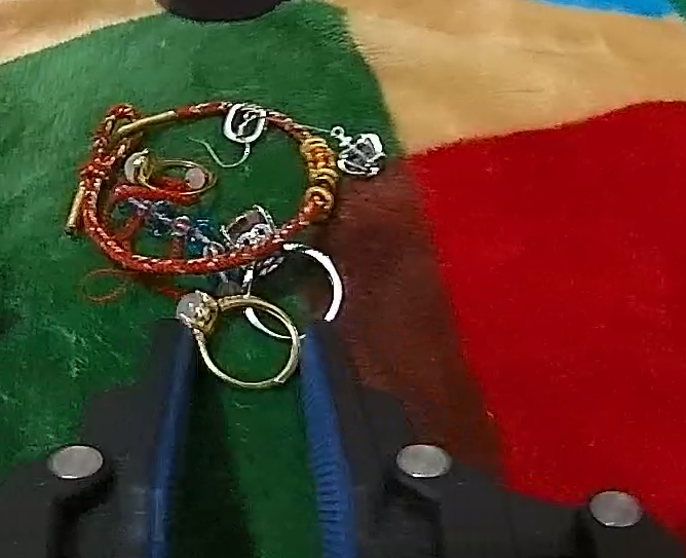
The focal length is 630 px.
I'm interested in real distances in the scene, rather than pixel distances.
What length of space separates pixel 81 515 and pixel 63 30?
171 millimetres

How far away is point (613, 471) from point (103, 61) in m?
0.171

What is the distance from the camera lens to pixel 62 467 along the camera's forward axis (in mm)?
74

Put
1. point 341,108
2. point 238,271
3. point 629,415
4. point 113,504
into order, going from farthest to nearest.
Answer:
point 341,108 > point 238,271 > point 629,415 > point 113,504

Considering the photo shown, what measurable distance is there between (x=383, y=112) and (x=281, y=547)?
0.097m

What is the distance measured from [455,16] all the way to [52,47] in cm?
12.8

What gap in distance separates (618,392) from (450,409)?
3.2 centimetres

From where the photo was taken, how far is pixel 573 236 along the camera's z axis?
0.124m

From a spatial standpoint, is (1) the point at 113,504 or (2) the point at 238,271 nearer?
(1) the point at 113,504

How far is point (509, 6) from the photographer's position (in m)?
0.162

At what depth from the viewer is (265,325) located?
0.405 ft

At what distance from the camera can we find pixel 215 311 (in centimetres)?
12.3

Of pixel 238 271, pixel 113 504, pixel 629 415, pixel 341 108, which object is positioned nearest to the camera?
pixel 113 504

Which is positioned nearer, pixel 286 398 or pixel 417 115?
pixel 286 398

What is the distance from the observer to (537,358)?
0.114 metres

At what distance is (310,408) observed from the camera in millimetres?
105

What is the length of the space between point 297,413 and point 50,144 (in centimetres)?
10.0

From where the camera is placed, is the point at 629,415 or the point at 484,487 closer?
the point at 484,487

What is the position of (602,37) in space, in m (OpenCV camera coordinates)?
(0.071, -0.061, 0.151)

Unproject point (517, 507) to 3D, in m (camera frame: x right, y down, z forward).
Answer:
(0.024, 0.030, 0.079)

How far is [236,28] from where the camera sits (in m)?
0.170

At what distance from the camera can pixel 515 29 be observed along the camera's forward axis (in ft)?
0.509

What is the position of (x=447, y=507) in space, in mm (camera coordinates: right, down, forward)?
(14, 28, 75)
